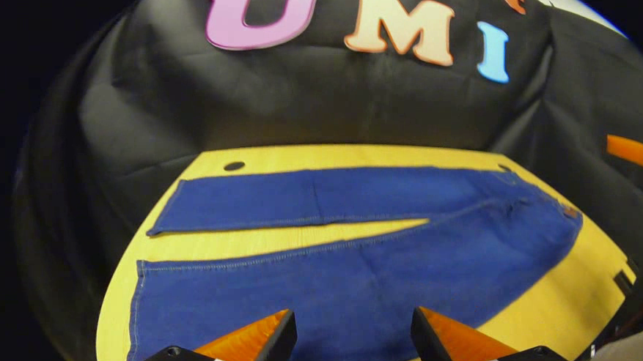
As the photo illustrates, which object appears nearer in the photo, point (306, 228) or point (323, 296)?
point (323, 296)

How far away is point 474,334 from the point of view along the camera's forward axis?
7.3cm

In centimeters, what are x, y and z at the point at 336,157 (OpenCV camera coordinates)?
(3.5, -6.7, 57.9)

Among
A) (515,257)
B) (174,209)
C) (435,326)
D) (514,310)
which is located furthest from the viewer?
(174,209)

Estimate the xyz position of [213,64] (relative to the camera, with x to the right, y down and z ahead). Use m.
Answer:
(-0.272, -0.333, 0.466)

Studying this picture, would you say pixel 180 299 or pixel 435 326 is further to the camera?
pixel 180 299

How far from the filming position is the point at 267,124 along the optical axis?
585 mm

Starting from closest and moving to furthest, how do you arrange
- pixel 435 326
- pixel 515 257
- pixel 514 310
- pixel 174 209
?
pixel 435 326 < pixel 514 310 < pixel 515 257 < pixel 174 209

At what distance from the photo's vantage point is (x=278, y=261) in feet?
0.824

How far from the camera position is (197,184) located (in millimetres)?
429

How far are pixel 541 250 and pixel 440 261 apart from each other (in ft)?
0.717

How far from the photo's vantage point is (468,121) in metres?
0.637

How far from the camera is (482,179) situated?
48.4 centimetres

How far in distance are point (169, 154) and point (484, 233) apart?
2.478 ft

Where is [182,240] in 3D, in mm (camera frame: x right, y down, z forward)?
(-206, 87, 288)

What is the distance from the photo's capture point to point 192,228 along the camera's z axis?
1.011 ft

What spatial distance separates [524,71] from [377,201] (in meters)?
0.850

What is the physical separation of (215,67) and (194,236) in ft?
1.476

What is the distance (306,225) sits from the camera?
320 millimetres

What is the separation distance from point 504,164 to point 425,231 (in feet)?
1.979

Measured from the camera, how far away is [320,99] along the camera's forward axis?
1.857ft

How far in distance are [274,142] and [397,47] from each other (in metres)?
0.429

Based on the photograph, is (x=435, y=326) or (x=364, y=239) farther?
(x=364, y=239)
